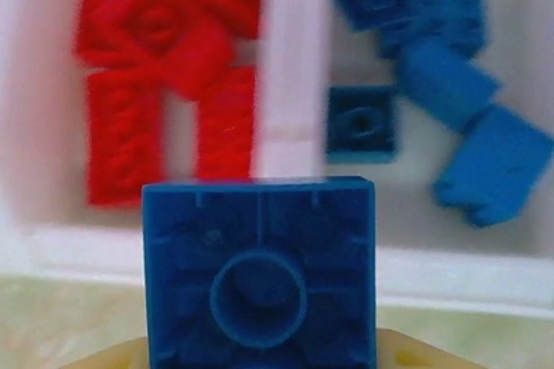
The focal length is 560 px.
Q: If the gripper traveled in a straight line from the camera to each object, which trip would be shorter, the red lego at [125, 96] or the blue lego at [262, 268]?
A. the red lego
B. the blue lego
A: B.
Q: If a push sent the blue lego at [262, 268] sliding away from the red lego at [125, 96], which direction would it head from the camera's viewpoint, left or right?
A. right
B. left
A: A.
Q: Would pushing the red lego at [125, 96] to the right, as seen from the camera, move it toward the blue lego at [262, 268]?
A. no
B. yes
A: B.
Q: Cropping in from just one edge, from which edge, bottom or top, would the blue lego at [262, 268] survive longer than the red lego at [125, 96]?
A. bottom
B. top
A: B.
